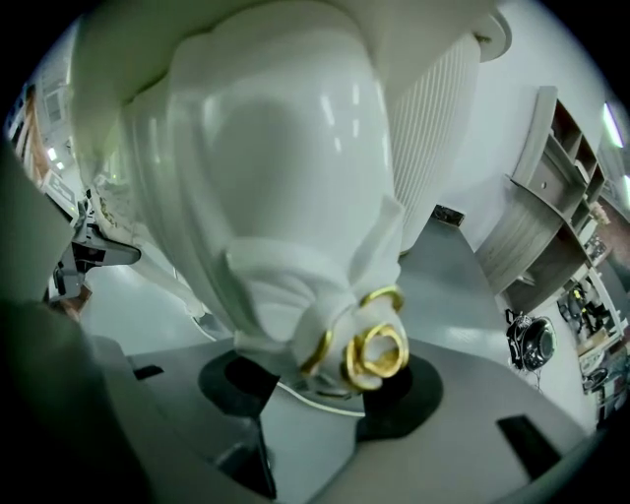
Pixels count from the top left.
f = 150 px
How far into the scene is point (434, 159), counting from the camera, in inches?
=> Roughly 12 inches.
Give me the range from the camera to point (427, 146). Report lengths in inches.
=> Close to 11 inches.
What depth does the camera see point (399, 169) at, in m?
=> 0.37 metres.
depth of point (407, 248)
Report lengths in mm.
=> Roughly 523 millimetres.
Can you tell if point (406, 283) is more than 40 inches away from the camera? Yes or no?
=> no
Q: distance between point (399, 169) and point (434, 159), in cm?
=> Straight line: 10 centimetres.
